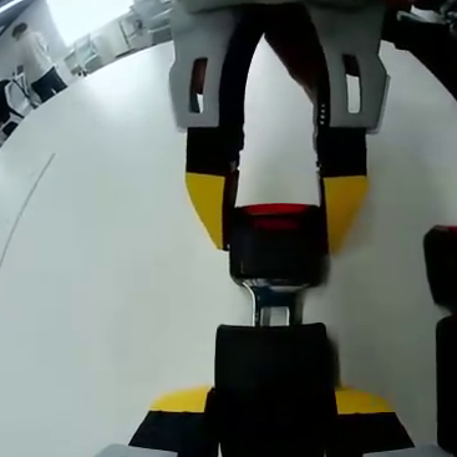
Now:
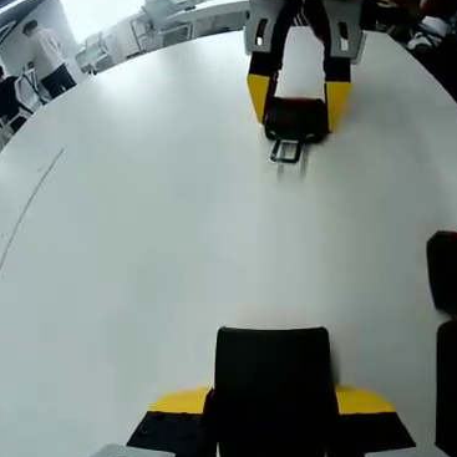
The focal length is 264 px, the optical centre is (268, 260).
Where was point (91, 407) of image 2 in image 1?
[91, 417]
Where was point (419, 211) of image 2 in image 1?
[416, 205]
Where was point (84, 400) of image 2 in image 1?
[83, 410]
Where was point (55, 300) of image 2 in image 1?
[49, 309]
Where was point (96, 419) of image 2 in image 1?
[96, 428]
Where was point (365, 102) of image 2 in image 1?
hidden
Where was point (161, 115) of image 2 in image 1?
[151, 116]
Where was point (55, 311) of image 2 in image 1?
[50, 320]
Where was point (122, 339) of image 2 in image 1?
[119, 346]
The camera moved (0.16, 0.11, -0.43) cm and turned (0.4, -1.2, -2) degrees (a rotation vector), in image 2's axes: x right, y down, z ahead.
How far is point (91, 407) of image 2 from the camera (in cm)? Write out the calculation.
Match in image 1: (91, 417)
Lens distortion: too large to triangulate
Depth ~ 13.5 cm
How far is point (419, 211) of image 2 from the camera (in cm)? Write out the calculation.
Match in image 1: (416, 205)
Lens distortion: too large to triangulate
Depth ~ 18.0 cm
